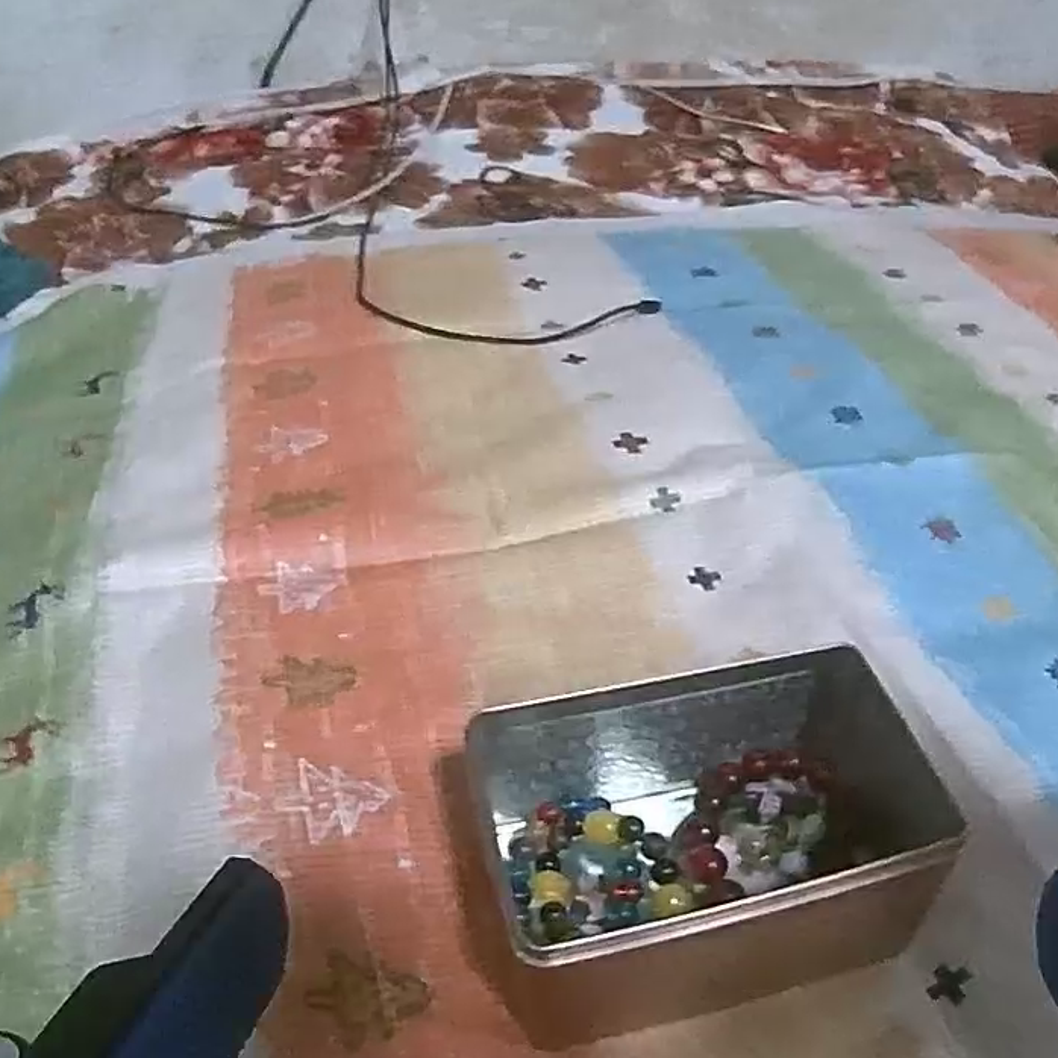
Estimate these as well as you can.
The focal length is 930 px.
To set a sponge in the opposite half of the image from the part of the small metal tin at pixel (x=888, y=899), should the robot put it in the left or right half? left
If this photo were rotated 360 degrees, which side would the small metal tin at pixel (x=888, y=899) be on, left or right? right
